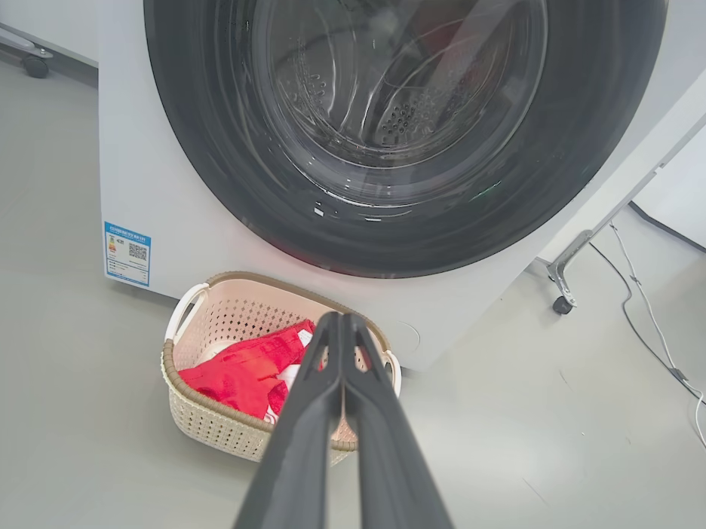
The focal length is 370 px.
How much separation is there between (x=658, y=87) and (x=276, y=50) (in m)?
0.400

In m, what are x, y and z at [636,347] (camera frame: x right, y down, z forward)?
(0.976, 0.285, 1.271)

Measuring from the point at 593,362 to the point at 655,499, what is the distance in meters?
0.378

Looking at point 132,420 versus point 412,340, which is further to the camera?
point 412,340

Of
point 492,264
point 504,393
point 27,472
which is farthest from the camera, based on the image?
point 504,393

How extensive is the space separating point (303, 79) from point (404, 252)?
0.772 ft

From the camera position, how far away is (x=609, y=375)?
1.052 metres

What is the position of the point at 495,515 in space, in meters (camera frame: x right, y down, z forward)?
(0.230, 0.404, 0.572)

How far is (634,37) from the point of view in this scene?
1.038 ft

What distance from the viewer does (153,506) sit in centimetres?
39.4

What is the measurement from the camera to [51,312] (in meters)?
0.507

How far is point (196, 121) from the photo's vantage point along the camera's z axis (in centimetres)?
38.6

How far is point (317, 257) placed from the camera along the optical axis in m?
0.477

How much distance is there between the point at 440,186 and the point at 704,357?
1700 millimetres

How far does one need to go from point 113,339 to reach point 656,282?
93.07 inches

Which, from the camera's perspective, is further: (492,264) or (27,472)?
(492,264)

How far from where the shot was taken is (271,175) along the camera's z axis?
425mm

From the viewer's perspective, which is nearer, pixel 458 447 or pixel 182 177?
pixel 182 177

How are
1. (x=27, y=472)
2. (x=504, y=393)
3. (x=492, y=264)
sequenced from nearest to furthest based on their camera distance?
(x=27, y=472), (x=492, y=264), (x=504, y=393)

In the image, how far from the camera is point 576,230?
1.180 meters

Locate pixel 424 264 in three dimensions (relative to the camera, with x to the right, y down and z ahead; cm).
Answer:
(9.1, 0.1, 47.6)

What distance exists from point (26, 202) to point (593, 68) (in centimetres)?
86.3

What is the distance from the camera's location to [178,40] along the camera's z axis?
344 millimetres
